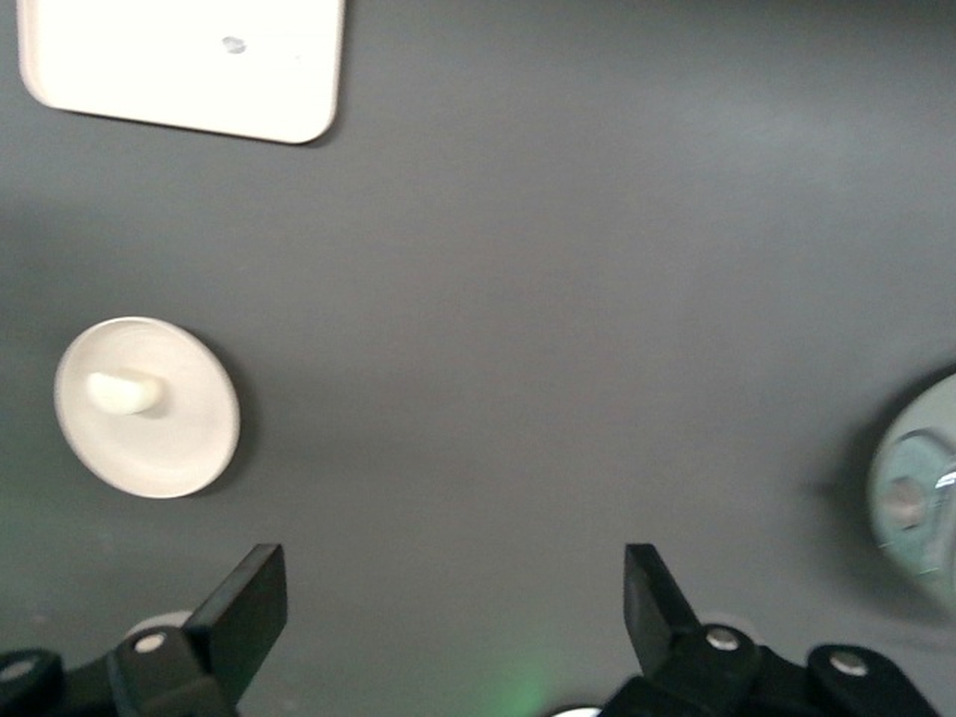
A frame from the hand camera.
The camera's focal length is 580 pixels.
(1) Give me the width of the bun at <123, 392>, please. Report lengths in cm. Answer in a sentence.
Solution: Side to side, the width of the bun at <123, 392> is about 3.9cm.
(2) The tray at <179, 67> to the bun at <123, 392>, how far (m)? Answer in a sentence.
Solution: The segment joining the tray at <179, 67> and the bun at <123, 392> has a length of 0.319m.
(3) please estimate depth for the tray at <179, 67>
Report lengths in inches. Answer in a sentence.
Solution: In this image, the depth of the tray at <179, 67> is roughly 21.3in.
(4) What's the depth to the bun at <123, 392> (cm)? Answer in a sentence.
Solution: Looking through the camera, the bun at <123, 392> is about 57.5cm away.
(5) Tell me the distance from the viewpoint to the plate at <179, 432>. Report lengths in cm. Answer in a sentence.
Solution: The depth of the plate at <179, 432> is 61.8cm.
